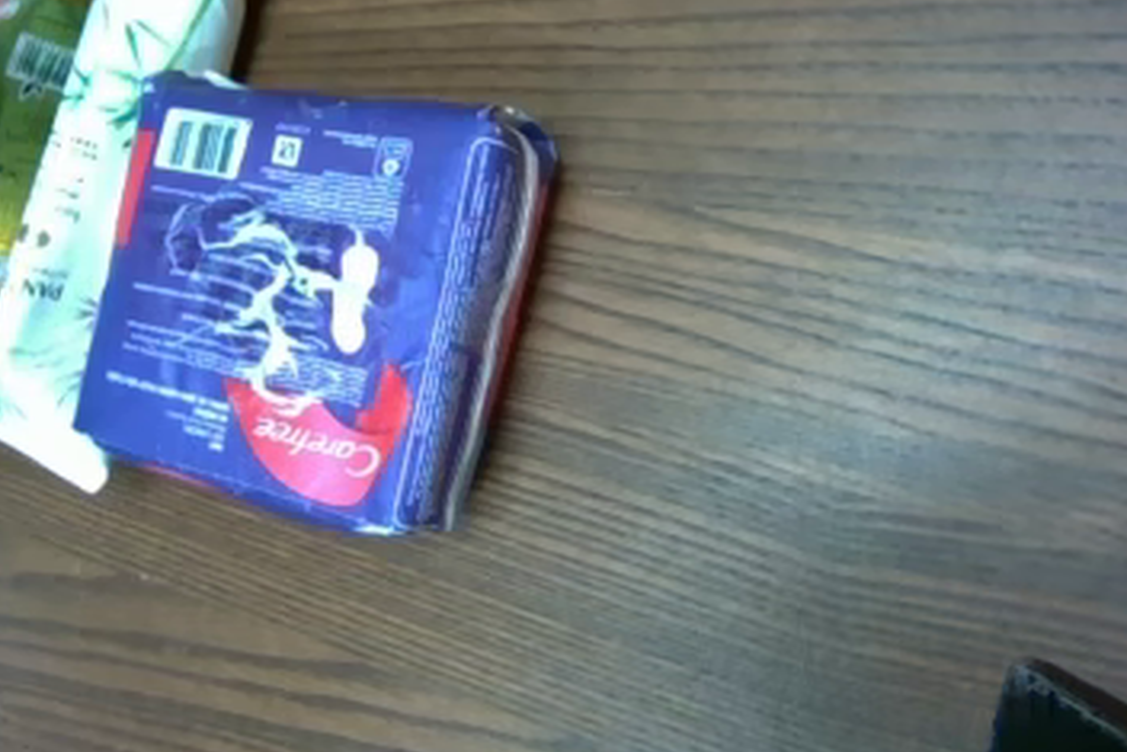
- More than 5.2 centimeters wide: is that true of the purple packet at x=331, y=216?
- Yep.
